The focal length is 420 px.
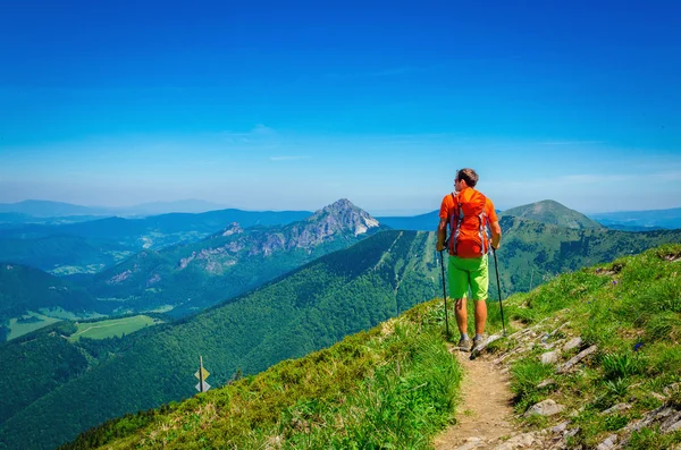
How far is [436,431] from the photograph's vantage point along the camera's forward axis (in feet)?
20.2

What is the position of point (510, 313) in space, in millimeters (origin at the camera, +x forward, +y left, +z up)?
(12312, -5000, -2609)

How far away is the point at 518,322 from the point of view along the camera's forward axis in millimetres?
11906

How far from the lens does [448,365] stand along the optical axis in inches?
302

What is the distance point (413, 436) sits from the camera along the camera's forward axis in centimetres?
550

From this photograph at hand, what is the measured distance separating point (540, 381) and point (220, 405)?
8.42 m

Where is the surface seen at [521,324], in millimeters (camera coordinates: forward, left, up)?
(11641, -5044, -2783)

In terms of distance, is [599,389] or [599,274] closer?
[599,389]

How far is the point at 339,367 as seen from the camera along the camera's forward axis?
33.6ft

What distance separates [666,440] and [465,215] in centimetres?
609

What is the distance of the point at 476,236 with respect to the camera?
948 centimetres

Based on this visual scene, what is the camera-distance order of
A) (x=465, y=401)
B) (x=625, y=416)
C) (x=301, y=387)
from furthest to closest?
1. (x=301, y=387)
2. (x=465, y=401)
3. (x=625, y=416)

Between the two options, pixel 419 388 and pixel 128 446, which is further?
pixel 128 446

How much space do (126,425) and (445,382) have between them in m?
12.5

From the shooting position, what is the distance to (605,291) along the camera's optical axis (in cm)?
1075

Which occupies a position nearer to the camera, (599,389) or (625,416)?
(625,416)

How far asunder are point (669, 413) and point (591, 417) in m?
0.89

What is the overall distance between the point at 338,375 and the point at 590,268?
37.6 ft

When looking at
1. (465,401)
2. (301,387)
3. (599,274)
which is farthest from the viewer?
(599,274)

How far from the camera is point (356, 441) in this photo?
18.0 ft

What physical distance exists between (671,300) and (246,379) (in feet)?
35.6

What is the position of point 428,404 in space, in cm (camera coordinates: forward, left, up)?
(642, -135, -275)

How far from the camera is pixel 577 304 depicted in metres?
10.6
